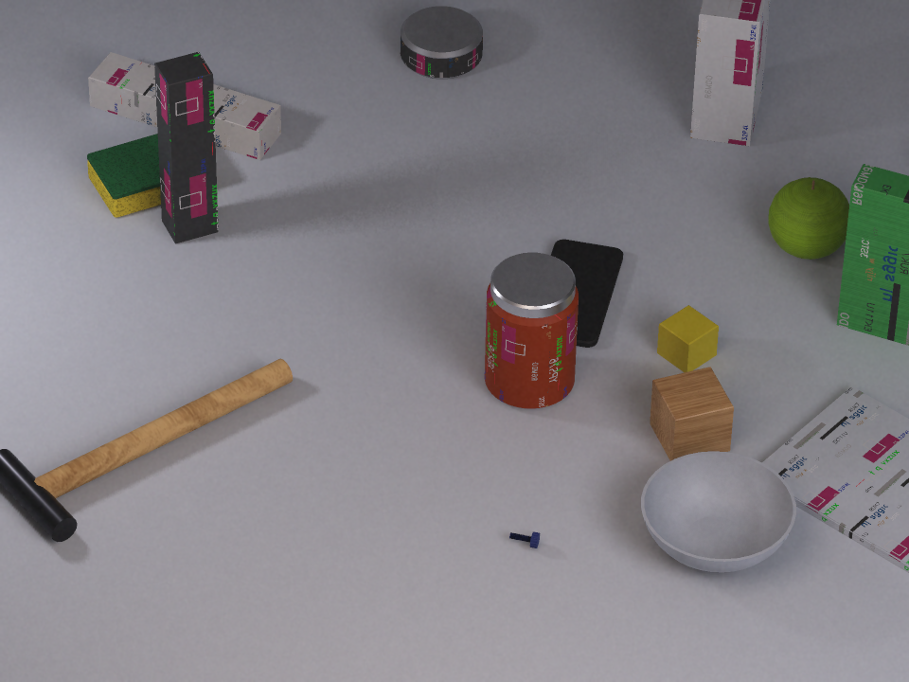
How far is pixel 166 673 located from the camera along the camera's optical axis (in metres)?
3.497

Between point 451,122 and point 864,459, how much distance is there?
623mm

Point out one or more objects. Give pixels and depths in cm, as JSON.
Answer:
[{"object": "box", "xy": [232, 109], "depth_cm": 400.7}, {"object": "bolt", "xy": [530, 539], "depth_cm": 360.7}]

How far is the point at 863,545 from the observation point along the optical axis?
362.3 cm

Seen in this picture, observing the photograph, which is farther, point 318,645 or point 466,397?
point 466,397

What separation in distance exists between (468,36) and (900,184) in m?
0.578

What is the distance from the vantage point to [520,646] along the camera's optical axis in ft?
11.569

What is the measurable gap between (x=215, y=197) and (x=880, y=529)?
29.20 inches

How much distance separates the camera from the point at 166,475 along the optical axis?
12.066ft

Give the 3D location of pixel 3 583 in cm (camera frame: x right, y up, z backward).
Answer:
(-40.3, -21.7, -357.3)

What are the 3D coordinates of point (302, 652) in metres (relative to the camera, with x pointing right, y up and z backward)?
(-0.133, -0.273, -3.517)

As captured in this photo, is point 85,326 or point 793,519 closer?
point 793,519

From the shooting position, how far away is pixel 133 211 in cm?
394.3

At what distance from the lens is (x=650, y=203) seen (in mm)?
3969

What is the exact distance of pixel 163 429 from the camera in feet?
12.102

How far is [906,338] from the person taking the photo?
3.816 m

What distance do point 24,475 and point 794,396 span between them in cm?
72.6

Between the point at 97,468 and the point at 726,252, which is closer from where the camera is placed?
the point at 97,468
